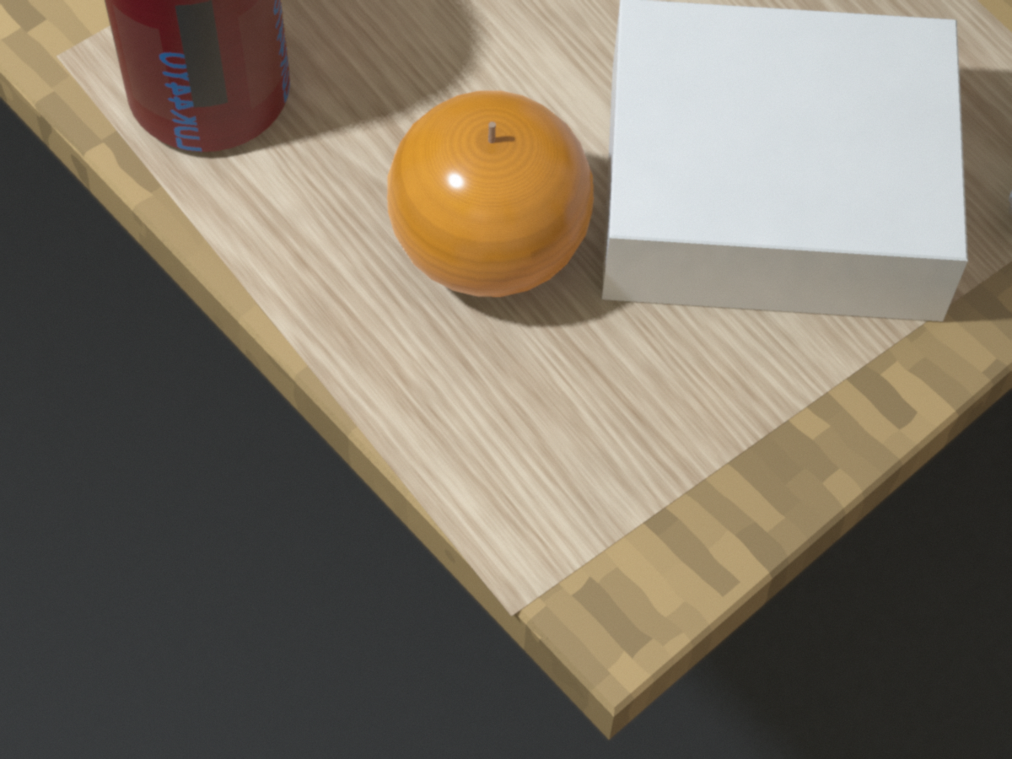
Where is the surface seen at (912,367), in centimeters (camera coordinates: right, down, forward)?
(15.5, -0.5, 81.8)

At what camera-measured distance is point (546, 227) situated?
77.8 centimetres

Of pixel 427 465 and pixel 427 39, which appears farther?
pixel 427 39

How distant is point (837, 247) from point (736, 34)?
0.331ft

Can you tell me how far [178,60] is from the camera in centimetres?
79.5

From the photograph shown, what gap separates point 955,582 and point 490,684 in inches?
13.11

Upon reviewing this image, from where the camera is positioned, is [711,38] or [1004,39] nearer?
[711,38]

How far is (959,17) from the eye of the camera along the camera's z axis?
895 mm

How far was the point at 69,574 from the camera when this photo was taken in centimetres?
148.1

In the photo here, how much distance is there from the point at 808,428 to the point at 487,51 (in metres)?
0.210

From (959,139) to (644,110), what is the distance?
0.391 ft

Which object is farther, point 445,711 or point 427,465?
point 445,711

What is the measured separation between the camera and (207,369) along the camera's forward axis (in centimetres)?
155.8

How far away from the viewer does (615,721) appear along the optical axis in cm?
76.0

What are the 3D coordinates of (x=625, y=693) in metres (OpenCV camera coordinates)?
(0.042, 0.110, 0.754)

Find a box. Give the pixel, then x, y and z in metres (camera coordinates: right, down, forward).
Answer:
[785, 161], at (0.105, -0.082, 0.803)

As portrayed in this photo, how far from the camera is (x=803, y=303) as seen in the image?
2.691 ft

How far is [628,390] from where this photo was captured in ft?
2.657
